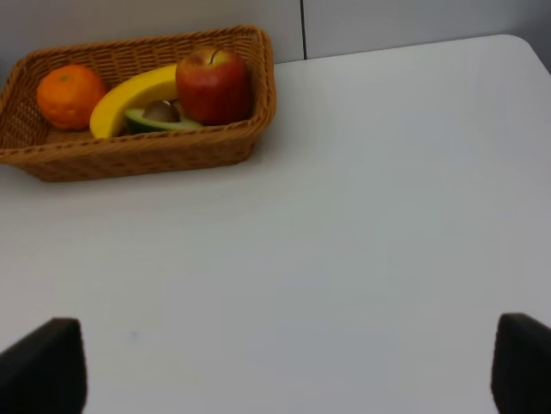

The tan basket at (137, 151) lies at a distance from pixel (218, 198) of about nine centimetres.
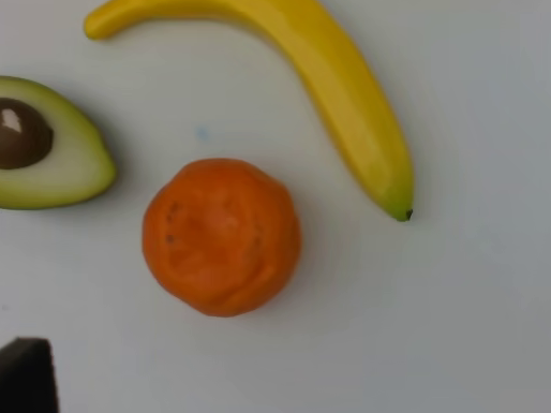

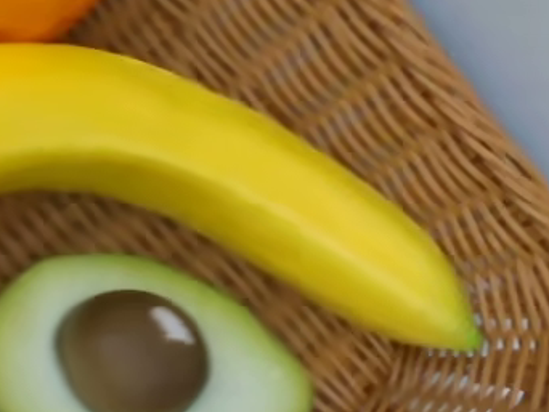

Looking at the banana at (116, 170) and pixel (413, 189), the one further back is pixel (413, 189).
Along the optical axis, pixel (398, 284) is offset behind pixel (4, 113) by five centimetres.
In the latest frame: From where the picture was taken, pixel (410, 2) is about thirty centimetres away.
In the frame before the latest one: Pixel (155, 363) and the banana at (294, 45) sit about seventeen centimetres from each other.
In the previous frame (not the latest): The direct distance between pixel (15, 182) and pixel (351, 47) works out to seventeen centimetres.
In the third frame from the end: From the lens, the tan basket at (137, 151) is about forty-nine centimetres away.
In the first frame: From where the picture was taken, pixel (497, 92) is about fifty-eight centimetres away.
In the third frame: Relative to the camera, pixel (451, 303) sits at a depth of twenty-eight centimetres.
